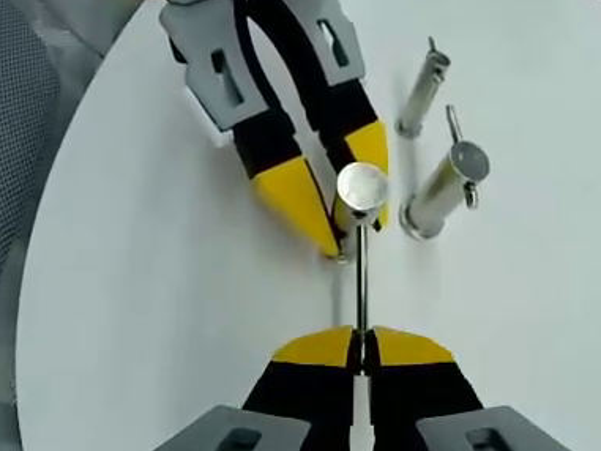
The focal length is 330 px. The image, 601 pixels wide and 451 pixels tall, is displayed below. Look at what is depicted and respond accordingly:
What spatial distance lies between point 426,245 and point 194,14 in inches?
6.40

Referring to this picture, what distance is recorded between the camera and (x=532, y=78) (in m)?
0.228

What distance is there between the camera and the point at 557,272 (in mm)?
166

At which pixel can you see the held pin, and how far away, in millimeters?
[362,186], 114 millimeters

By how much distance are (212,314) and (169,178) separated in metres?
0.083

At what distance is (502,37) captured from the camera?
248 mm

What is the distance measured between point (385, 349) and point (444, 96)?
0.636ft

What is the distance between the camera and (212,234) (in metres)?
0.176

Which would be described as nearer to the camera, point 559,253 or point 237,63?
point 237,63

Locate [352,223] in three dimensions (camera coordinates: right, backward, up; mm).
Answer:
(19, -122, 1)

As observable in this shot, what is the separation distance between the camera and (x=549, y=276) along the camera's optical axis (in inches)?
6.49

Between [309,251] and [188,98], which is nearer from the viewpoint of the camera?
[309,251]

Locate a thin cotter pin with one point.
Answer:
[362, 278]

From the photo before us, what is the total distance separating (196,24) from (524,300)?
22.1 centimetres

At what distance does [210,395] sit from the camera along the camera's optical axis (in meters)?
0.147

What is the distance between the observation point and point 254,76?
0.408 feet

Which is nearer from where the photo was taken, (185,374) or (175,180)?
(185,374)

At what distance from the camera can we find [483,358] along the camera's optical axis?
15.1 cm

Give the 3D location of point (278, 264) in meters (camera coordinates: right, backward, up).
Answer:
(-0.011, -0.171, -0.020)
